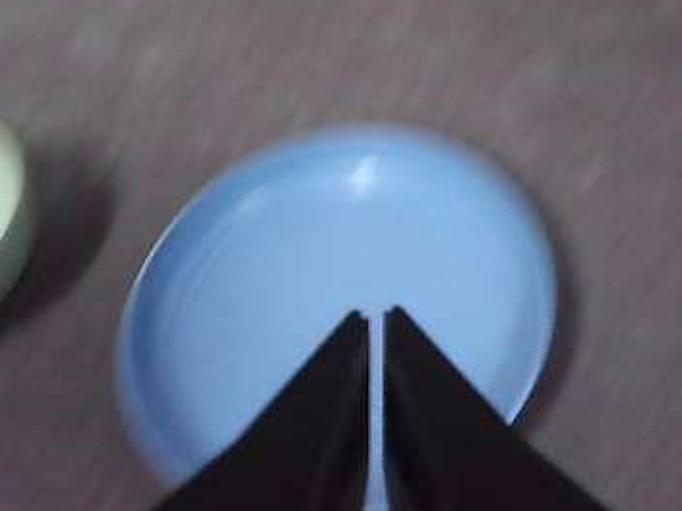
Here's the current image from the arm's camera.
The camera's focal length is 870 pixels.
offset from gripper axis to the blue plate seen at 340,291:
Left 1.6 centimeters, down 15.4 centimeters
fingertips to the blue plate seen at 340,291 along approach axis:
26.1 centimeters
